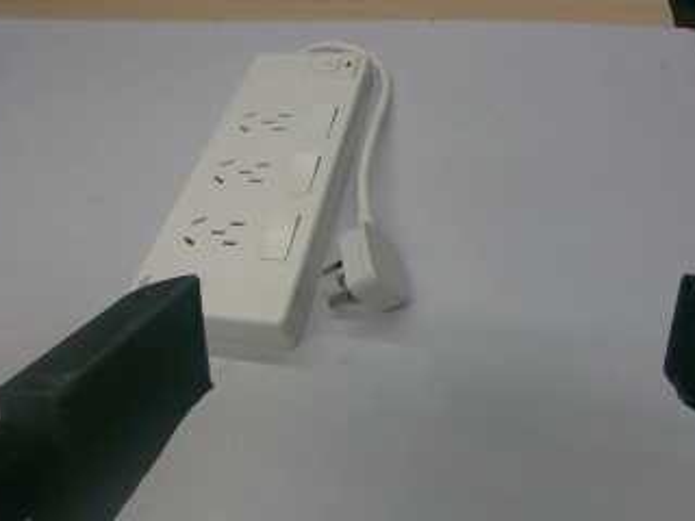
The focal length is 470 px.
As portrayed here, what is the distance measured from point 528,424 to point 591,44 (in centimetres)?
28.7

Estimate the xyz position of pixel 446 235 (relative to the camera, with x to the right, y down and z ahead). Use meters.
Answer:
(0.055, -0.014, 0.259)

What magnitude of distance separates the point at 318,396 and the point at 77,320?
146mm

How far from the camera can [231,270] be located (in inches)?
9.42

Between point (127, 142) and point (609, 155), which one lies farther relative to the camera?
point (127, 142)

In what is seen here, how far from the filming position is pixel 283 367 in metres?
0.231

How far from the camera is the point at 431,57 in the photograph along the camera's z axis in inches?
13.96

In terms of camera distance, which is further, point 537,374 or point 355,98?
point 355,98

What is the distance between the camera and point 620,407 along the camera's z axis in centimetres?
19.2

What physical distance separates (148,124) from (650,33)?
379mm

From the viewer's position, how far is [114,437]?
68mm

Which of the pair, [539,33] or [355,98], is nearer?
[355,98]

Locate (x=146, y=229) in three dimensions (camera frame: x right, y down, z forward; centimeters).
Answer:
(-12.3, -1.9, 30.1)

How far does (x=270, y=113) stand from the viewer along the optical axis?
307mm

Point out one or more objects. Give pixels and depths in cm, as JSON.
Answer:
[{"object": "white power strip", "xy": [257, 196], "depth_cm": 26.6}]

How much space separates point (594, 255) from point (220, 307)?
19.0cm

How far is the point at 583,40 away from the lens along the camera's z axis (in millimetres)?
337

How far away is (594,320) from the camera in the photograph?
0.216 m
